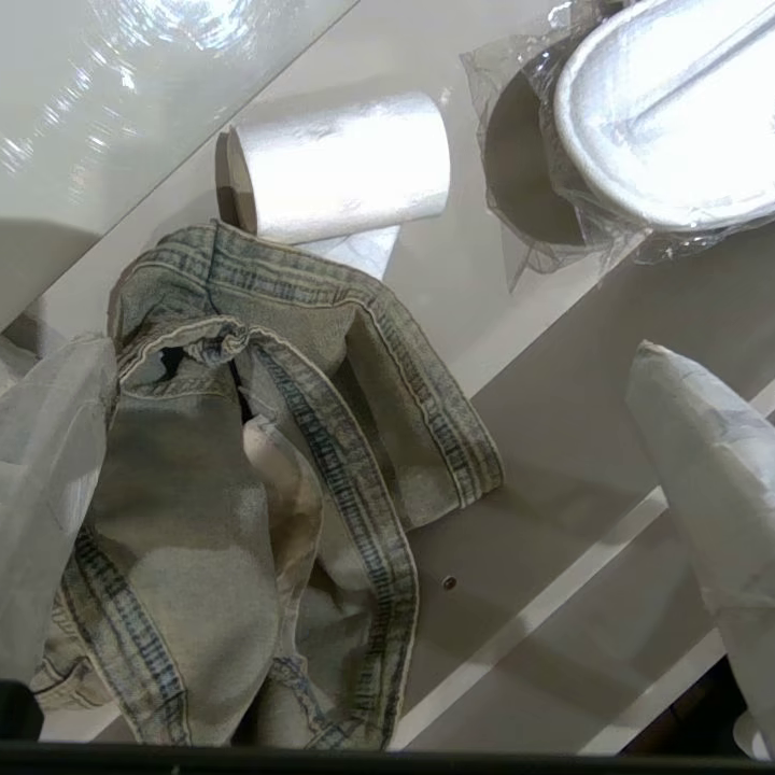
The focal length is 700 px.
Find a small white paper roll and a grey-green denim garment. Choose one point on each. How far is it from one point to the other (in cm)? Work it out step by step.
Small white paper roll: at (339, 170), depth ≈ 33.1 cm
Grey-green denim garment: at (253, 482), depth ≈ 31.5 cm
Difference in the image plane ≈ 15.1 cm
Depth difference = 33.1 - 31.5 = 1.6 cm
Straight-line distance = √(difference in the image plane² + depth difference²) = √(15.1² + 1.6²) = 15.2 cm
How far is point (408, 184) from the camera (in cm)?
34.0
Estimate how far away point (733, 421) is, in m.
0.115
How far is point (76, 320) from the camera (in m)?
0.358
